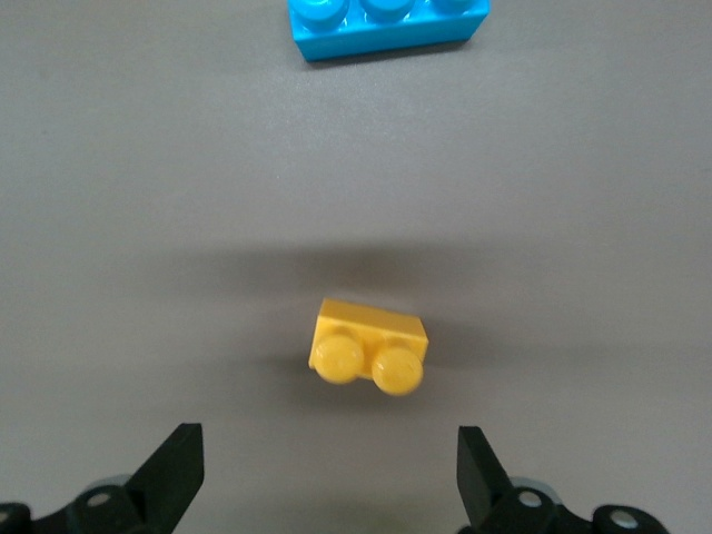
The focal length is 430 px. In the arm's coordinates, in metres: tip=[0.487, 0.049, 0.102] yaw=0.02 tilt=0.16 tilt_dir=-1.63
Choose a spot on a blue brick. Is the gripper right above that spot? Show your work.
Blue brick: pixel (329, 28)
Where the gripper would land: (341, 359)
Gap right in the image ≈ -0.002 m
Gap up in the image ≈ 0.161 m
Image right, in the arm's axes = (cos(yaw), sin(yaw)) = (cos(0.02), sin(0.02)) = (1.000, 0.020)
Image up, in the arm's axes = (-sin(yaw), cos(yaw)) = (-0.020, 1.000)
Move = gap right × image right + gap up × image up = -0.002 × (1.000, 0.020) + 0.161 × (-0.020, 1.000) = (-0.005, 0.161) m
Target = tip + move = (0.487, 0.049) + (-0.005, 0.161) = (0.482, 0.210) m
Distance to move = √((-0.005)² + 0.161²) = 0.161 m
Lined up (within 0.02 m)? 0.161 ≥ 0.02, so no
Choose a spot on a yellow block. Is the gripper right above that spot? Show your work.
Yellow block: pixel (362, 342)
Where the gripper would land: (341, 359)
Gap right in the image ≈ 0.011 m
Gap up in the image ≈ 0.005 m
Image right, in the arm's axes = (cos(yaw), sin(yaw)) = (cos(0.02), sin(0.02)) = (1.000, 0.020)
Image up, in the arm's axes = (-sin(yaw), cos(yaw)) = (-0.020, 1.000)
Move = gap right × image right + gap up × image up = 0.011 × (1.000, 0.020) + 0.005 × (-0.020, 1.000) = (0.011, 0.005) m
Target = tip + move = (0.487, 0.049) + (0.011, 0.005) = (0.498, 0.054) m
Distance to move = √(0.011² + 0.005²) = 0.012 m
Lined up (within 0.02 m)? 0.012 < 0.02, so yes
